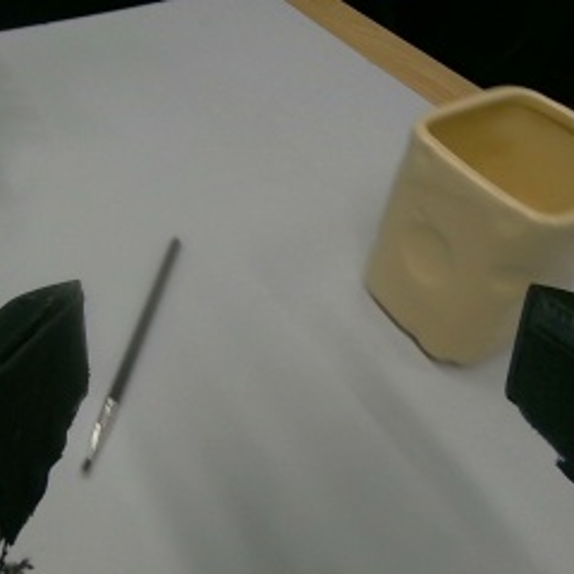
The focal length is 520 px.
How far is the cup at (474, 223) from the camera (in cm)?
25.0
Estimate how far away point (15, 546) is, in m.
0.214
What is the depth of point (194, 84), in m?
0.449
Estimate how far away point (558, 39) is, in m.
1.406
